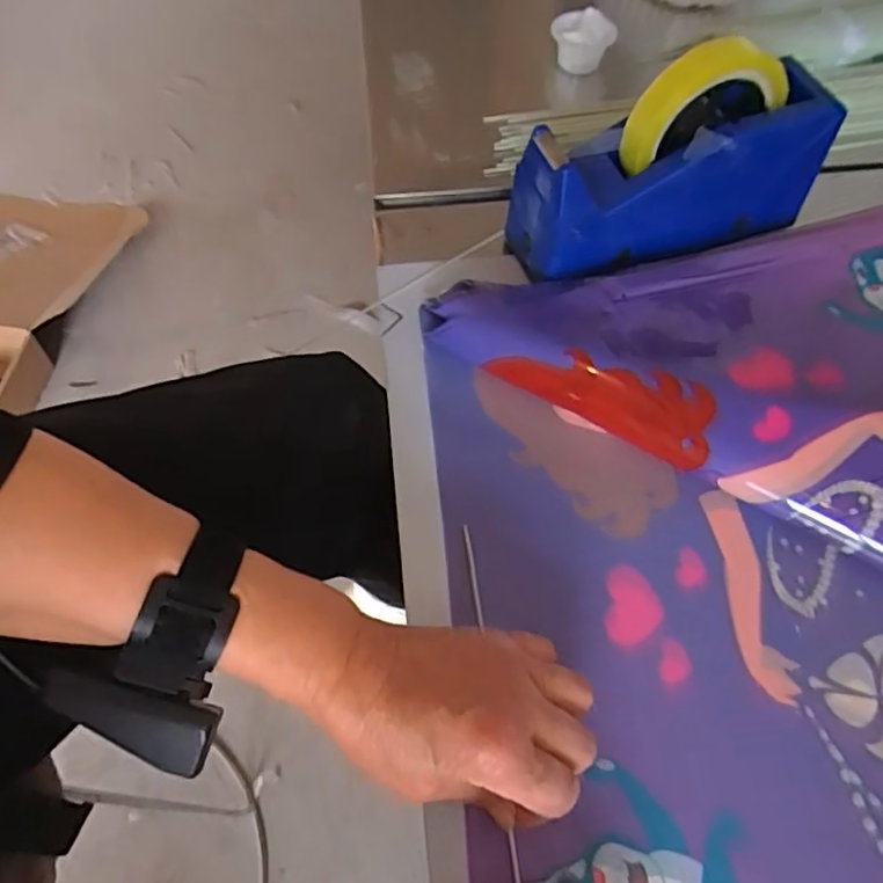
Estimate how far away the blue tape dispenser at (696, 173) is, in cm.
44.6
